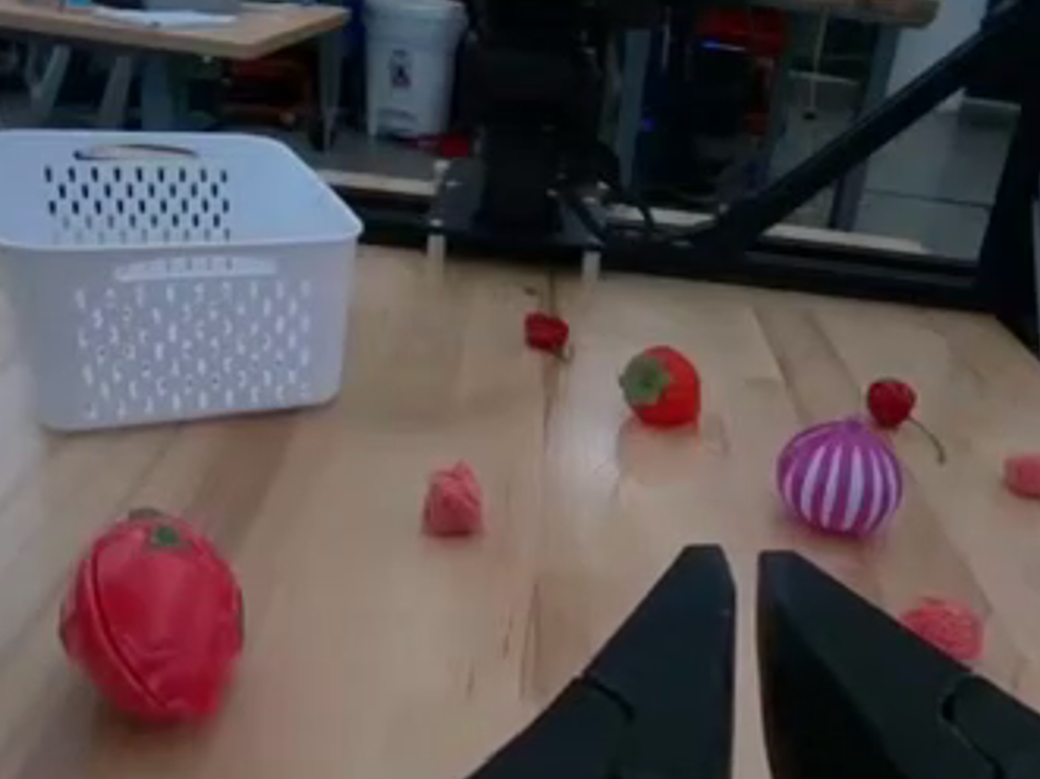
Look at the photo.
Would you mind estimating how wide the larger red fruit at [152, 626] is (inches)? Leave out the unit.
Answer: 2.2
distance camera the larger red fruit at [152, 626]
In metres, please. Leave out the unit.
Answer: 0.283
